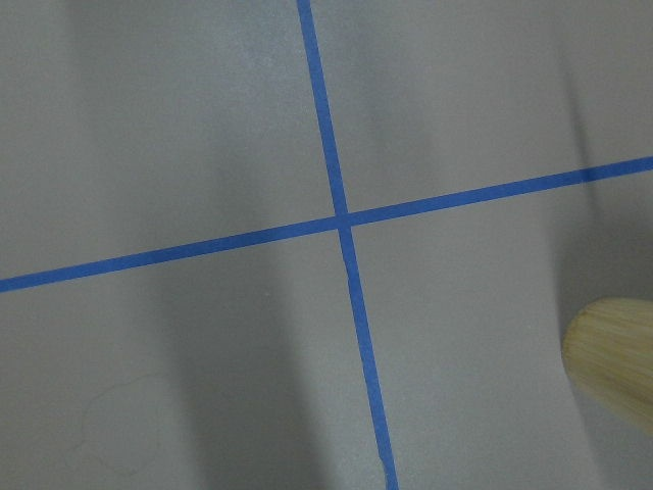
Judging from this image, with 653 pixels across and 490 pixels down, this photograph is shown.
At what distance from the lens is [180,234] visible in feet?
1.203

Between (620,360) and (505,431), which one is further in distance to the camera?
(505,431)

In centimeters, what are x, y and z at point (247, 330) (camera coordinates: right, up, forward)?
(-6.2, -6.7, 36.4)

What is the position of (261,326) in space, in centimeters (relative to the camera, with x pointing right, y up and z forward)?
(-5.1, -6.4, 36.3)

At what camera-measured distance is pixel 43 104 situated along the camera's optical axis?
0.373 m

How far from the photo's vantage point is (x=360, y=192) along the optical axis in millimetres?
361

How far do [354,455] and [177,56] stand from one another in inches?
13.27

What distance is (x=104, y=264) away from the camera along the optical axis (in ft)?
1.209

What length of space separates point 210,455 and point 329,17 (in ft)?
1.148

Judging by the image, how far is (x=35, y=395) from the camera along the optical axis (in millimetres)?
371

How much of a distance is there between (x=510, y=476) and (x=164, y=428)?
0.266 metres

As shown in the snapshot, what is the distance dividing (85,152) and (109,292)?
11.2 cm

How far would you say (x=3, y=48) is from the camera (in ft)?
1.230

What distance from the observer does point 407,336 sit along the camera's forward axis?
358mm

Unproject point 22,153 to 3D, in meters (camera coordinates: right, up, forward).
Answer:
(-0.242, 0.071, 0.373)

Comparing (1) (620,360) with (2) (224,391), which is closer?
(1) (620,360)

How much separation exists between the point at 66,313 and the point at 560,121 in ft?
1.337

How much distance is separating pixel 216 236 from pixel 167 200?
48mm

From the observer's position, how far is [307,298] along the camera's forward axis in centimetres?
36.2

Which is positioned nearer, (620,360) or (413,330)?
(620,360)

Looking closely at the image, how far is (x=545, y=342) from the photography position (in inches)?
13.91
